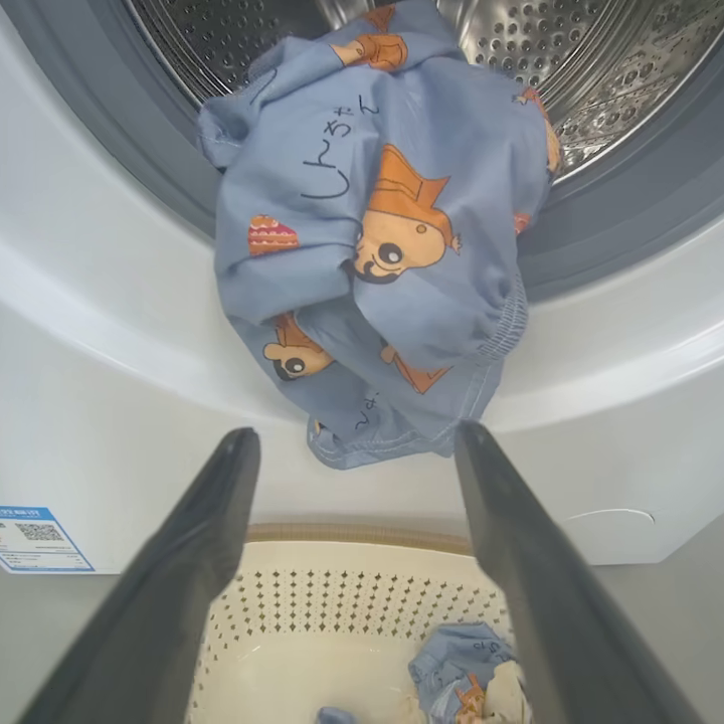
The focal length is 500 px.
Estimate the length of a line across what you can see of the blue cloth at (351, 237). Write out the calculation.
Physical size ≈ 12.3 cm
Endpoints: (216, 256), (536, 212)
Size in the image = √((536 - 216)² + (256 - 212)²) = 323 px
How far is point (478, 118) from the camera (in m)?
0.183
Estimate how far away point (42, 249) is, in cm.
20.8
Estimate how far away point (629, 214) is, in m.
0.220
